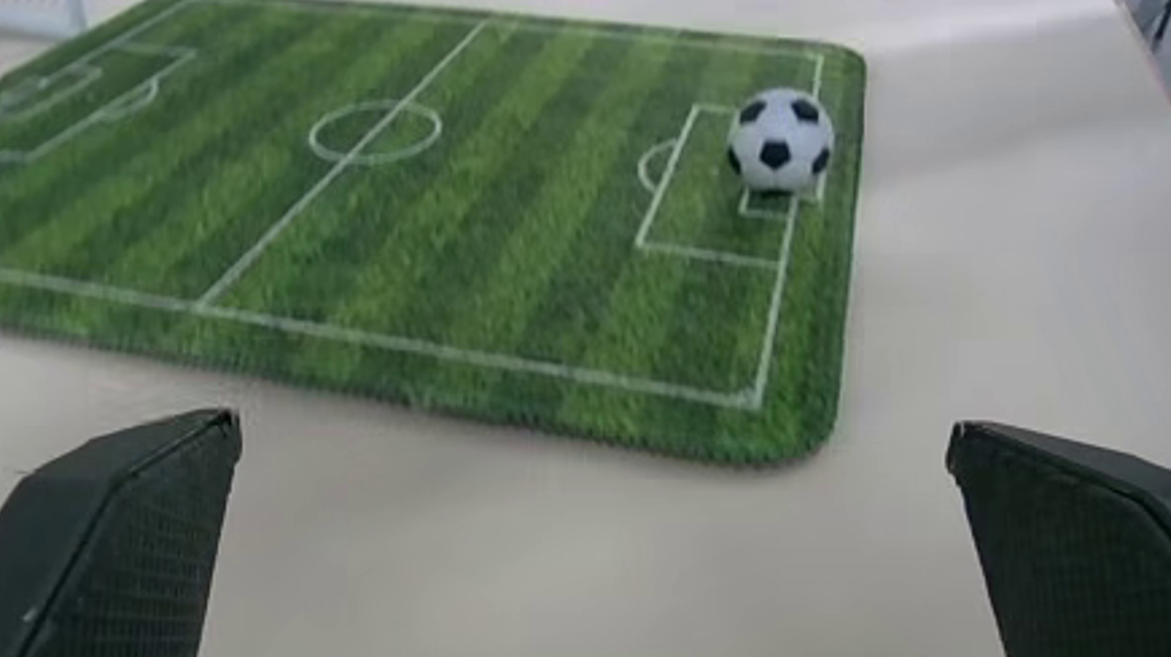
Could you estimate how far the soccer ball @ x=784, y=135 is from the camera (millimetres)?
Approx. 227 millimetres.

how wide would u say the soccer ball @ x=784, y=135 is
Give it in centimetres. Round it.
Approx. 2 centimetres.

